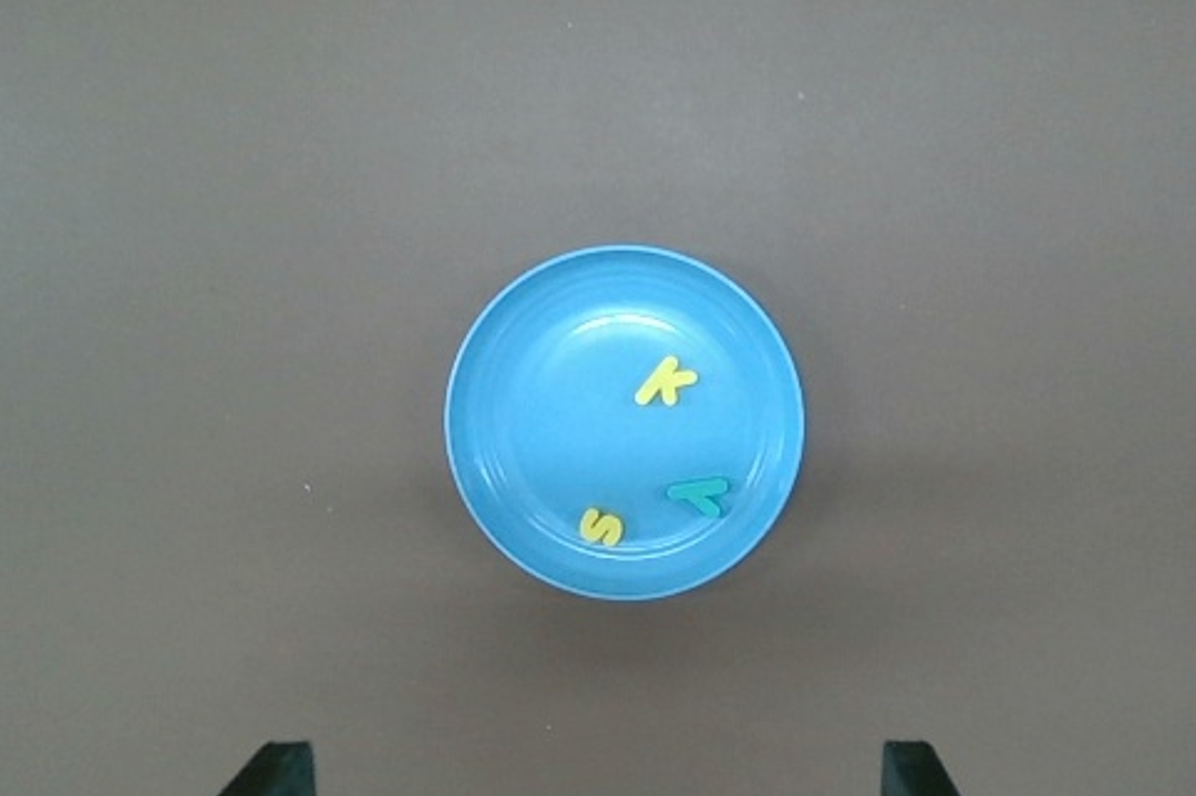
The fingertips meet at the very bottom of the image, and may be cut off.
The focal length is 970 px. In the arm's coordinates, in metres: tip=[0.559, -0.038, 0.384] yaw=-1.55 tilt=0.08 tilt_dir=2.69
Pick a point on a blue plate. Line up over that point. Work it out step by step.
Blue plate: pixel (624, 402)
Spot straight below the gripper: (668, 404)
Offset right in the image ≈ -0.025 m
Offset up in the image ≈ 0.001 m
Image right, in the arm's axes = (cos(yaw), sin(yaw)) = (cos(-1.55), sin(-1.55)) = (0.021, -1.000)
Image up, in the arm's axes = (-sin(yaw), cos(yaw)) = (1.000, 0.021)
Move = offset right × image right + offset up × image up = -0.025 × (0.021, -1.000) + 0.001 × (1.000, 0.021) = (0.000, 0.025) m
Target = tip + move = (0.559, -0.038) + (0.000, 0.025) = (0.559, -0.013) m
Length of the move = √(0.000² + 0.025²) = 0.025 m
Lined up before the move (within 0.02 m)? 0.025 ≥ 0.02, so no
